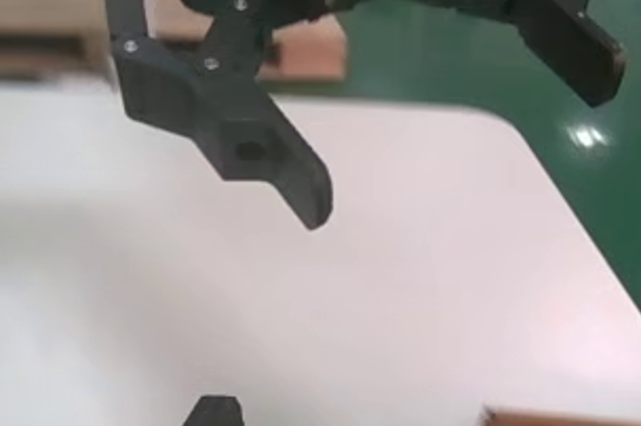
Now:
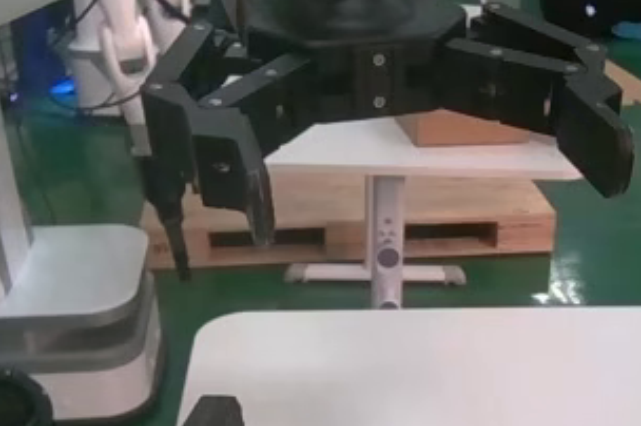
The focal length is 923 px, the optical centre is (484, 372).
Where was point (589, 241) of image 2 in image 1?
[385, 74]
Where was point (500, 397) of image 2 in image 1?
[193, 189]
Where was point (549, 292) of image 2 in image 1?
hidden
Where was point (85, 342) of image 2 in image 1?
out of view
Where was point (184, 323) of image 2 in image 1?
out of view
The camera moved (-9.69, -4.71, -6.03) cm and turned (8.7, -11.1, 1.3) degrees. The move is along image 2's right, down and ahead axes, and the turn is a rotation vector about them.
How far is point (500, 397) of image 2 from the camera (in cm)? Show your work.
In image 1: (193, 189)
Lens distortion: small
Without the rotation = (193, 189) rotated by (-8.7, 11.1, -1.3) degrees = (382, 341)
Parallax in x = 382 − 500 = -118 px
Pixels from centre = 382 − 484 = -102 px
Depth = (focal length × move right − pixels from centre × move ahead) / parallax = (923 × (-9.69) − (-102) × (-6.03)) / (-118) = (-8943.87 − 615.06) / (-118) = -9558.93 / (-118) = 81.0 cm
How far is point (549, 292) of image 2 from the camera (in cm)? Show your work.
In image 1: hidden, so can't triangulate
Depth by eye ≈ 258.4 cm
